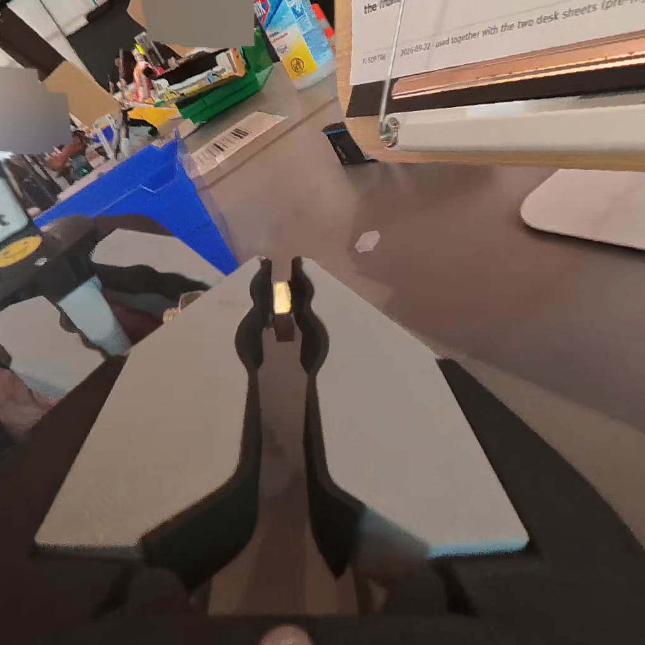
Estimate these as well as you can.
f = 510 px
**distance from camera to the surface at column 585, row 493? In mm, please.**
75 mm

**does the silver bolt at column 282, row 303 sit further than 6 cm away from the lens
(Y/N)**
Y

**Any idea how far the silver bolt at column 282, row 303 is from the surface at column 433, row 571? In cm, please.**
7.8 cm

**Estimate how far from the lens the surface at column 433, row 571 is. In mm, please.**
65 mm

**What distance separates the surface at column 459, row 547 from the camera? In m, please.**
0.067 m

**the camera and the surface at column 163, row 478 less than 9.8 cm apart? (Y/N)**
Y

